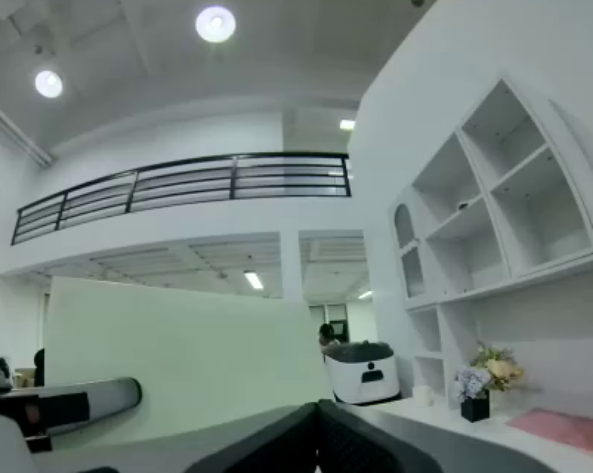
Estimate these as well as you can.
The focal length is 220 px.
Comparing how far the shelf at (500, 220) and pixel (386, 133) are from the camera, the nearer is the shelf at (500, 220).
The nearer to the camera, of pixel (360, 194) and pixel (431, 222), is pixel (431, 222).
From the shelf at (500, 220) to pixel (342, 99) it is 3.82 m.
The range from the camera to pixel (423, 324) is 1.04 m.
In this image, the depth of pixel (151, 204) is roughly 2.87 m.
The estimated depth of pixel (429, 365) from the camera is 0.95 m.
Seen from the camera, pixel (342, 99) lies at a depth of 3.63 m.
